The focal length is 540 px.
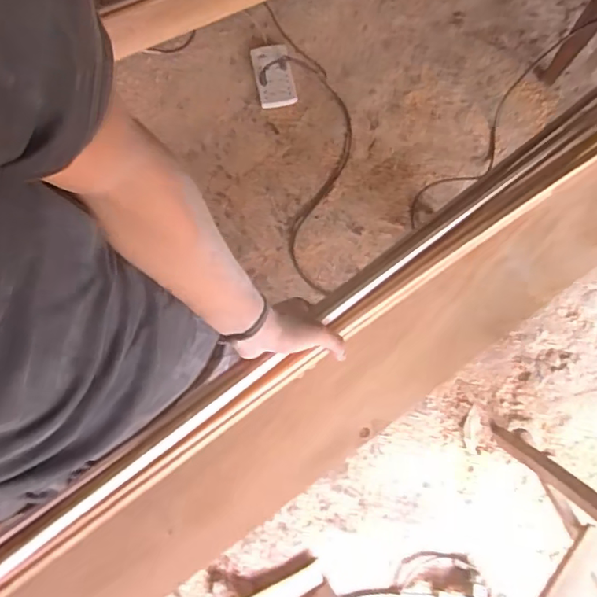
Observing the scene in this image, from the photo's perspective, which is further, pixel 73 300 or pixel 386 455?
pixel 386 455

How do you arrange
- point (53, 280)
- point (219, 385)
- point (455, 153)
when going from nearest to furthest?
point (53, 280)
point (219, 385)
point (455, 153)

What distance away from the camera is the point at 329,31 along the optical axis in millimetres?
1617

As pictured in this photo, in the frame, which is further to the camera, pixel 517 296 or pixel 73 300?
pixel 517 296

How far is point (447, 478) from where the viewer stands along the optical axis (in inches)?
53.83

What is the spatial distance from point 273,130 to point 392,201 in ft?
1.368

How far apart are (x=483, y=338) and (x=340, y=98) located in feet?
3.512

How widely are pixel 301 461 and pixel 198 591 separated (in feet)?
2.667

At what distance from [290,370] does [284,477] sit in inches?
6.04

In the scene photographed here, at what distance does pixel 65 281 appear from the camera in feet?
1.252

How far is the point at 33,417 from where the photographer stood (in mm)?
396

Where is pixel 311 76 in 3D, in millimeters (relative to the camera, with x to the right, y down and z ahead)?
(38, -675, 1556)

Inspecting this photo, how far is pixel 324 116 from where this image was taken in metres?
1.560

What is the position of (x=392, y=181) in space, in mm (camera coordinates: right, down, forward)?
(276, -347, 1534)

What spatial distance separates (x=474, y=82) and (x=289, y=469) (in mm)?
1358

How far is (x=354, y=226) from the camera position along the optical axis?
1499 millimetres

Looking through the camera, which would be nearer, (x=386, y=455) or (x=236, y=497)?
(x=236, y=497)

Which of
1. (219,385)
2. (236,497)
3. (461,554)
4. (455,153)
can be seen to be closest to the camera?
(219,385)

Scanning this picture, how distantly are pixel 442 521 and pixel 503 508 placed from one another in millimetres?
152

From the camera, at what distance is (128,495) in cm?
59.1

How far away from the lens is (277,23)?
1.616 metres

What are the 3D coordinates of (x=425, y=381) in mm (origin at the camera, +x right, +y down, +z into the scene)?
(167, 104, 721)

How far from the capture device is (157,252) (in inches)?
18.51
